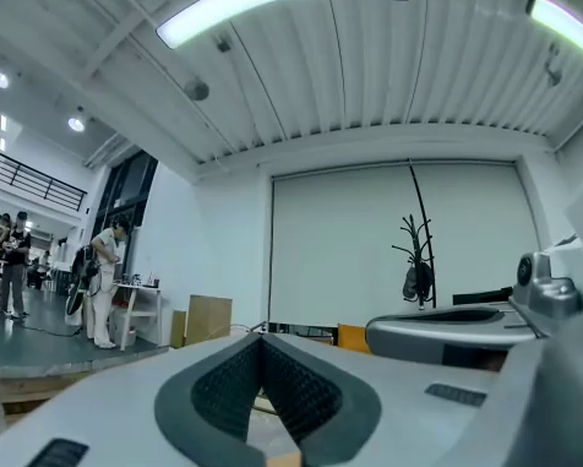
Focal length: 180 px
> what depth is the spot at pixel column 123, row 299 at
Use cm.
Maybe 186.5 cm.
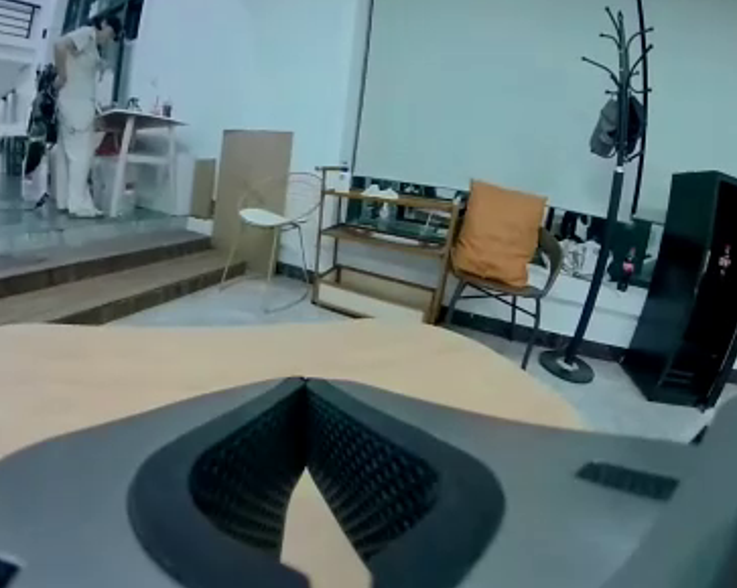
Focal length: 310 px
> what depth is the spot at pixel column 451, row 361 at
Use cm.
Maybe 57.5 cm.
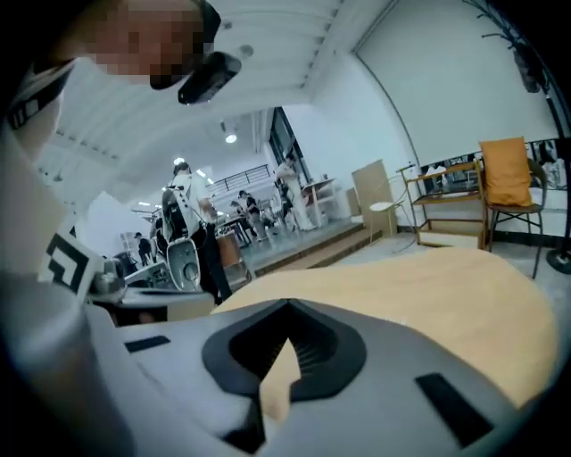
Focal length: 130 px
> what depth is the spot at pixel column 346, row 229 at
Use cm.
Maybe 194.9 cm.
